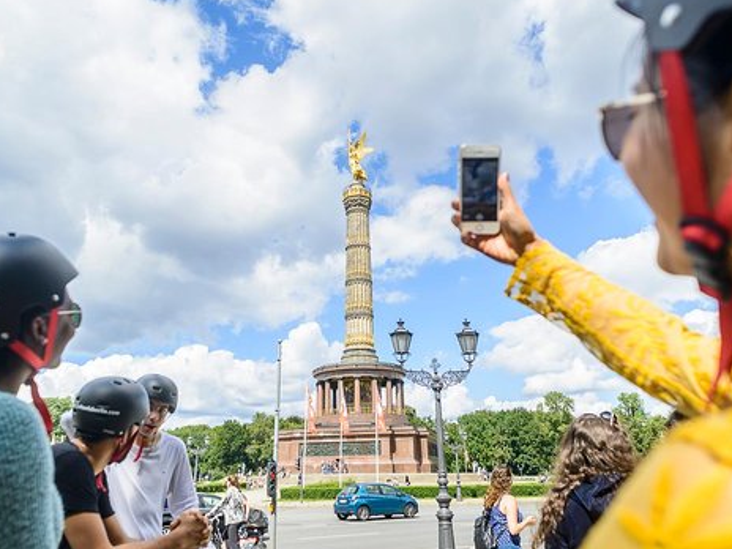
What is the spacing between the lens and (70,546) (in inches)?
118

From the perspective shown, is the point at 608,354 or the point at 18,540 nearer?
the point at 18,540

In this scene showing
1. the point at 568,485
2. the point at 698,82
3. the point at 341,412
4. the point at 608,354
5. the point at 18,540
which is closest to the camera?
the point at 698,82

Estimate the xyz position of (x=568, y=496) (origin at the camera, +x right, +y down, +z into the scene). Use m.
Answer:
(1.36, 1.49, 4.40)

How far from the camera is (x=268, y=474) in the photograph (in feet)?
54.9

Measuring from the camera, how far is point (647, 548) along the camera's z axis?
0.65 metres

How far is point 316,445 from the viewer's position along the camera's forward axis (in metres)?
55.8

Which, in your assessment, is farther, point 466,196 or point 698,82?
point 466,196

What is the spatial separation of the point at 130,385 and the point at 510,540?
583 cm

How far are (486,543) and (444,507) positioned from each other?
5948mm

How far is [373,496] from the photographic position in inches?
1189

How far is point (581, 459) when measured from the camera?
446 cm

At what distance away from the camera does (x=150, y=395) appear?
5.04m

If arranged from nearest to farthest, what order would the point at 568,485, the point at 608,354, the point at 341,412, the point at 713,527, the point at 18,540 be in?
the point at 713,527 < the point at 18,540 < the point at 608,354 < the point at 568,485 < the point at 341,412

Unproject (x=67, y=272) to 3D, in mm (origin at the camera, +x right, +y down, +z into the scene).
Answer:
(-1045, -8, 2250)

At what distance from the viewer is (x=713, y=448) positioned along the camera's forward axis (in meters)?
0.63

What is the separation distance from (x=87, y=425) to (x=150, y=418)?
5.12ft

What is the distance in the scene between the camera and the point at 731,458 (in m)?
0.61

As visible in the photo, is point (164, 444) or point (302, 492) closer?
point (164, 444)

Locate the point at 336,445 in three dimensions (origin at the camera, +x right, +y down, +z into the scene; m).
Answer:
(-2.50, 14.55, 55.20)

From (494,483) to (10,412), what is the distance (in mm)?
7361

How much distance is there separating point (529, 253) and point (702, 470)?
1.29 meters

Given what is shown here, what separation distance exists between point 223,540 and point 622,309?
14.6 metres
